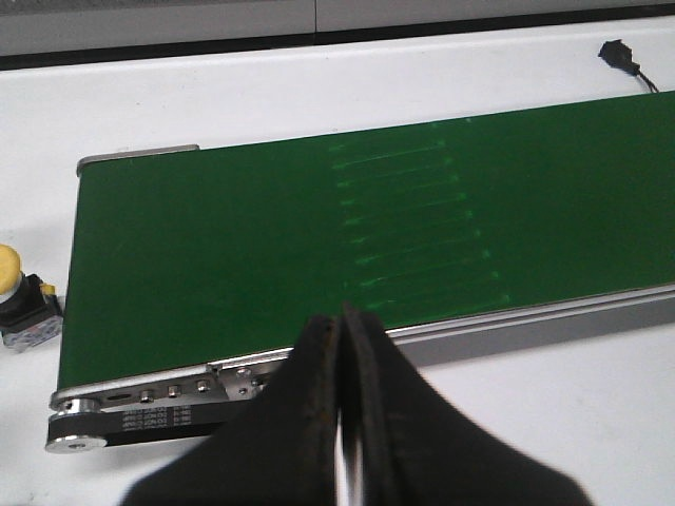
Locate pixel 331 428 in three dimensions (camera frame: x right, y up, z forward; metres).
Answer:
(-0.001, -0.029, 0.075)

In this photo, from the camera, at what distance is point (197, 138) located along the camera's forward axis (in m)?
0.45

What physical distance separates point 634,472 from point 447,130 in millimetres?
246

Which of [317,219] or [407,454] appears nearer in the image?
[407,454]

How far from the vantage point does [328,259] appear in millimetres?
309

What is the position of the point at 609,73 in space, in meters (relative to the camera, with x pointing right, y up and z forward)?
(0.266, 0.154, 0.513)

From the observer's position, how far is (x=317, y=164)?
0.35 meters

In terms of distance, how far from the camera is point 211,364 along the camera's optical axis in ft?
0.89

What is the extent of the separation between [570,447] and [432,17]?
41.4 cm

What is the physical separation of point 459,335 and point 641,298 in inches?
4.40

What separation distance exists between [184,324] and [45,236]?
180 mm

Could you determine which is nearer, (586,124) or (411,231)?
(411,231)

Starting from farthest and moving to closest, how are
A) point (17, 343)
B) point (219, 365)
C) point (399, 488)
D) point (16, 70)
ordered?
point (16, 70)
point (17, 343)
point (219, 365)
point (399, 488)

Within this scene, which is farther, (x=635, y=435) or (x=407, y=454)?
(x=635, y=435)

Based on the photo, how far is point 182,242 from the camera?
1.026ft

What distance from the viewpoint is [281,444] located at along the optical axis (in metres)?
0.07

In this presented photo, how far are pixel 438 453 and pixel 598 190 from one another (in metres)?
0.32

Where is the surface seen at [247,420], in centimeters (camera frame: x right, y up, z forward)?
(-1.3, -2.6, 7.1)

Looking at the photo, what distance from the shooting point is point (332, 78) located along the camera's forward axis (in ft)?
1.64

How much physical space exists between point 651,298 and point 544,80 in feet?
0.88

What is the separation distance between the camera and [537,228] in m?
0.32

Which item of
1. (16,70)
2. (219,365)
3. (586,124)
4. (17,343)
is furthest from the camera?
(16,70)

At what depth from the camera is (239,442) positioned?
0.216 ft
